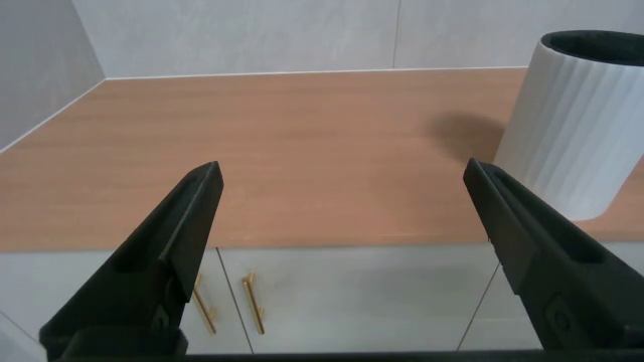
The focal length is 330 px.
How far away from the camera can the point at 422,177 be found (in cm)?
49.6

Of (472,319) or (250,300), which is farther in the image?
(472,319)

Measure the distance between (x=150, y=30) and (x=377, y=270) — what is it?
2.589 ft

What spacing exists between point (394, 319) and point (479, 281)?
6.50 inches

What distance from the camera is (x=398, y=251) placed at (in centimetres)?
44.2

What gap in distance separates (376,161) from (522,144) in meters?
0.21

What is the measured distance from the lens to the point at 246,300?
528 mm

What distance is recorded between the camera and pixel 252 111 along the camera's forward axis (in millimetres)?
695

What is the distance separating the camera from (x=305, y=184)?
0.49 metres

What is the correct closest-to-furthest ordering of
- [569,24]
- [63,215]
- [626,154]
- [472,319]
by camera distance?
[626,154], [63,215], [472,319], [569,24]

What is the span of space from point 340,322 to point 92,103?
739 millimetres

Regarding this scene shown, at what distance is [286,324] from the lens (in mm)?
588

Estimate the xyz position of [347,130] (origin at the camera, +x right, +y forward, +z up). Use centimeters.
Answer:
(5.1, 61.7, 10.4)

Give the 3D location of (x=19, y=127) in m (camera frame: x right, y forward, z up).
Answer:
(-0.580, 0.621, 0.112)

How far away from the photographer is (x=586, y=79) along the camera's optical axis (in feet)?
1.08

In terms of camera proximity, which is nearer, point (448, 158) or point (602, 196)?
point (602, 196)

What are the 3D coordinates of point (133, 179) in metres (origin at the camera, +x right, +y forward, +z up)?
(-0.297, 0.515, 0.009)

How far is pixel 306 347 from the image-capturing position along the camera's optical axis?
647mm

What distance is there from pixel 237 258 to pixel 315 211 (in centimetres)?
12.5

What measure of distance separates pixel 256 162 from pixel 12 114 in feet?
1.61

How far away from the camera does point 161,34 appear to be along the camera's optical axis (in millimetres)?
810

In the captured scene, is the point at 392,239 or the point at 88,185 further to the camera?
the point at 88,185

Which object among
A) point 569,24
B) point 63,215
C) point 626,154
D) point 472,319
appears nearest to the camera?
point 626,154
